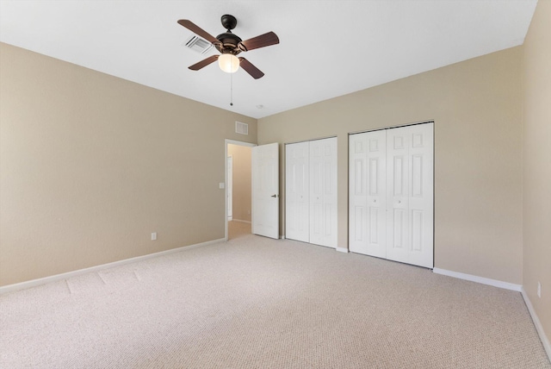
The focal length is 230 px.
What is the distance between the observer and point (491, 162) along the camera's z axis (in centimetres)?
271

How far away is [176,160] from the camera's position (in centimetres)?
401

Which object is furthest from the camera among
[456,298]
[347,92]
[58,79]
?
[347,92]

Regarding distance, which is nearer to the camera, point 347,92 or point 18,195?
point 18,195

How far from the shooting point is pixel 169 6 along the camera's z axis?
2031 mm

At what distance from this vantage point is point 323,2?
197 cm

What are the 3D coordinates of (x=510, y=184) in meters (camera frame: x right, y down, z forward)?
(2.71, 0.00, 2.60)

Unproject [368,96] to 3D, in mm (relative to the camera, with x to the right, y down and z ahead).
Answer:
(1538, -1467, 3742)

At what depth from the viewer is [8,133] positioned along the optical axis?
256 cm

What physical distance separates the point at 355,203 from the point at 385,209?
1.63 ft

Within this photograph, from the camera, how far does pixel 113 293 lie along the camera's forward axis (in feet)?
8.23

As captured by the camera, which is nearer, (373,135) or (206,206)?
(373,135)

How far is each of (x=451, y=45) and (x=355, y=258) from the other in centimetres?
309

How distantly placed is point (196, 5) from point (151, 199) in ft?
9.31

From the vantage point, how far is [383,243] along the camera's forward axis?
3605 mm

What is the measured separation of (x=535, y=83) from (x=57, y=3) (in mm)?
4385

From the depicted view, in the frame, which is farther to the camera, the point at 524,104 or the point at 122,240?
the point at 122,240

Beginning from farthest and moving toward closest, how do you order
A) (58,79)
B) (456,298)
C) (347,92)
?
(347,92)
(58,79)
(456,298)

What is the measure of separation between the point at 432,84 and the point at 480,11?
3.67 ft

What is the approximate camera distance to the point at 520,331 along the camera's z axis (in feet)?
6.06

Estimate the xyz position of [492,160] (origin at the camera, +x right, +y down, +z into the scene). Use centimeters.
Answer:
(260, -28, 269)

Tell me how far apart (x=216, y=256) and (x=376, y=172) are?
9.82ft

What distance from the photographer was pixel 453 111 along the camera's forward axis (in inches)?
117
